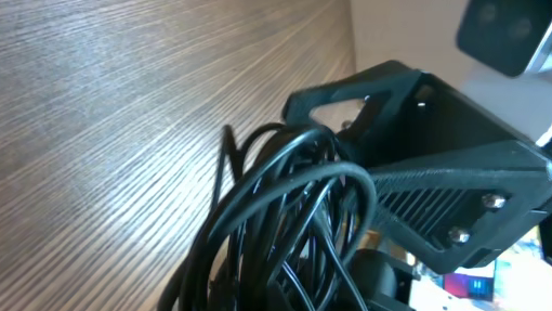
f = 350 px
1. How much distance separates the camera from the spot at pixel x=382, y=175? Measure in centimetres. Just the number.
12.8
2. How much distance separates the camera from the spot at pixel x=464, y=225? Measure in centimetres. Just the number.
15.7
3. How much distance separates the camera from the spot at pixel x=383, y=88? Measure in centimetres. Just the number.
18.9
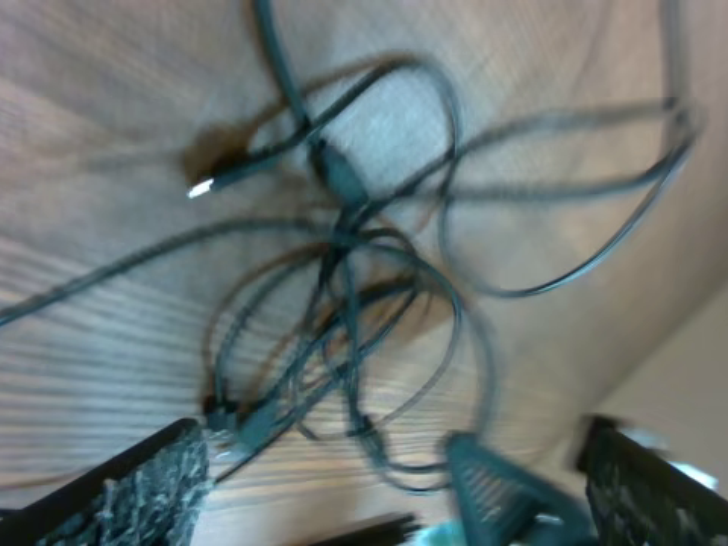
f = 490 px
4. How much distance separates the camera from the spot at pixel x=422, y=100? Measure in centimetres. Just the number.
17.7
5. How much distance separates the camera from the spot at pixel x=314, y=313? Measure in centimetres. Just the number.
22.5
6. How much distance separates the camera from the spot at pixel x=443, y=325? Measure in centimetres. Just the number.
30.1
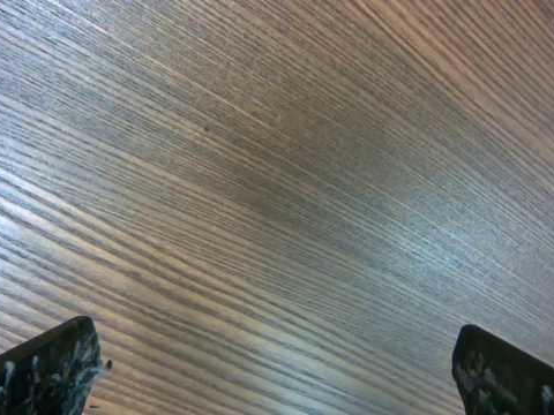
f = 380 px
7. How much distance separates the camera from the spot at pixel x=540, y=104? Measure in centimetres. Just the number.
17.4
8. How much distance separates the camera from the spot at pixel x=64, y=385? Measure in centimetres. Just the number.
8.2
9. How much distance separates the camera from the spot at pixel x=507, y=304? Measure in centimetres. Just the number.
21.2
